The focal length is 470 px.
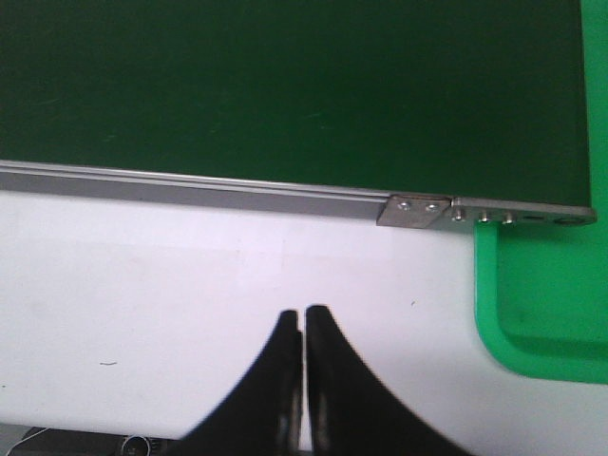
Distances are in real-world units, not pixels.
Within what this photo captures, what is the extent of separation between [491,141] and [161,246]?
0.224 m

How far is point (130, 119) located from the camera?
27.2cm

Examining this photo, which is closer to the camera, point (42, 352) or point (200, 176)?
point (200, 176)

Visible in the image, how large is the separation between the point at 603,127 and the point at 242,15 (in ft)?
0.878

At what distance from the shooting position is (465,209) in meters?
0.265

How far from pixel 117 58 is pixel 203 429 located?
0.265 m

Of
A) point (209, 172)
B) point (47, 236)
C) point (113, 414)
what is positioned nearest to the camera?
point (209, 172)

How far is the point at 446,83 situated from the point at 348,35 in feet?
0.213

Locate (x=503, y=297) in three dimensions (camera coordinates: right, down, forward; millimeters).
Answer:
(135, 54, 314)

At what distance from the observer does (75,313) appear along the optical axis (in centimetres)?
31.7

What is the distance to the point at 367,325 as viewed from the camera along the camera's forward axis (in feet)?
1.028

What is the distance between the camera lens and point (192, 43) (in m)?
0.282

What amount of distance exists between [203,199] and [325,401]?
269mm

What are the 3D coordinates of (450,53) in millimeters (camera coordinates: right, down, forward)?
(89, -97, 281)

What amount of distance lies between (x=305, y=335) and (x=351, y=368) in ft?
0.068

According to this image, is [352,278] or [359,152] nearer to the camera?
[359,152]

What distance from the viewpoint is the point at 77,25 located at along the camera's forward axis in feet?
0.934

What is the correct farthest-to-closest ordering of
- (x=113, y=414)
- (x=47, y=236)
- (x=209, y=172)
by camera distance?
(x=47, y=236) → (x=113, y=414) → (x=209, y=172)

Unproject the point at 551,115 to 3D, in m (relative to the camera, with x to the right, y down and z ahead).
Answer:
(0.144, -0.058, 0.272)

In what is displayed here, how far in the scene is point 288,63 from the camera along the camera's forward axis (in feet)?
0.917

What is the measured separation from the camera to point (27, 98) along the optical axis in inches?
10.81

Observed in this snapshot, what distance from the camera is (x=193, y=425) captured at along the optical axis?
0.301 metres

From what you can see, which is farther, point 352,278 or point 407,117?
point 352,278
